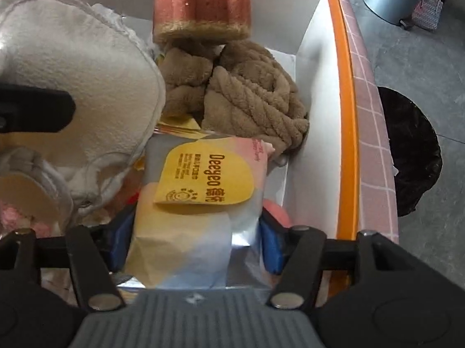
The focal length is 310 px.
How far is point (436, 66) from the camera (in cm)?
104.3
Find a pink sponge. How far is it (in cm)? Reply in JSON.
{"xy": [212, 15], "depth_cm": 20.1}
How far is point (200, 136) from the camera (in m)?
0.17
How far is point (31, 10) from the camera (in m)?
0.12
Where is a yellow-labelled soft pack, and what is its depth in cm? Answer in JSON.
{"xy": [200, 173], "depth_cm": 14.7}
